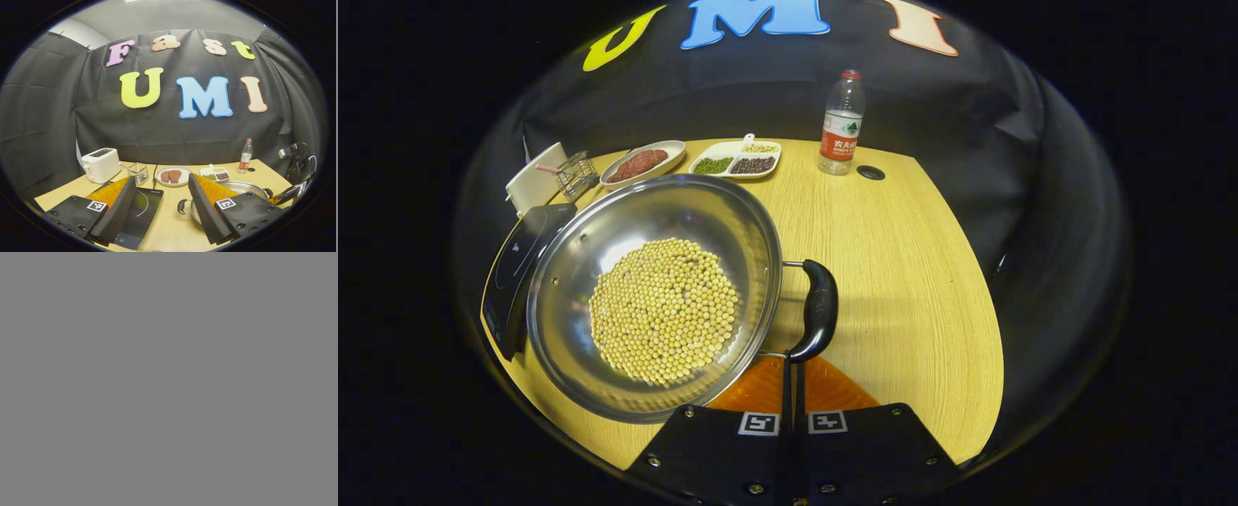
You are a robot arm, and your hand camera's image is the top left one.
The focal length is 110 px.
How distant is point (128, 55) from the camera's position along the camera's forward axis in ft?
2.523

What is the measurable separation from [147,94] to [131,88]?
154 millimetres

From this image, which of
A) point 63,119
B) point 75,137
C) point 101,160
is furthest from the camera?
point 75,137

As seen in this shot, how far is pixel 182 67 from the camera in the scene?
0.717 metres

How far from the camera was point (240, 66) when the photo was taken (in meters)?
0.634

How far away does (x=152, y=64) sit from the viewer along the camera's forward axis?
2.450 ft

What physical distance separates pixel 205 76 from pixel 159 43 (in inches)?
21.56

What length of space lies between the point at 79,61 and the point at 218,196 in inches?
60.79

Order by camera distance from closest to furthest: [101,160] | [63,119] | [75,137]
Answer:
[101,160] < [63,119] < [75,137]

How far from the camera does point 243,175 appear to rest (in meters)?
0.492

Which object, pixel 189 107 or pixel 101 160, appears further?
pixel 189 107

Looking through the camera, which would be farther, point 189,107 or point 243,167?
point 189,107

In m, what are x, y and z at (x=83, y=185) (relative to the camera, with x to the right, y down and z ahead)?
(-0.460, 0.378, 0.404)

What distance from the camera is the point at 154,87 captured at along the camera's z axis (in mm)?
753

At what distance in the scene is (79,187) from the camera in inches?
14.74

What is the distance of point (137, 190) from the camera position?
1.279 feet

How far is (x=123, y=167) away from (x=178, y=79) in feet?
2.680

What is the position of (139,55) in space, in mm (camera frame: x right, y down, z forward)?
(-223, -682, 756)

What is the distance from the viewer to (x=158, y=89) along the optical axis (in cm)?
75.0

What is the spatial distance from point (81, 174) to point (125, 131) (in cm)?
67.4

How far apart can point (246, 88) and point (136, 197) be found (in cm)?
99.8

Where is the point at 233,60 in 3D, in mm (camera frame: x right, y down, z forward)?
(545, -597, 642)

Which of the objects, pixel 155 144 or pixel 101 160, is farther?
pixel 155 144
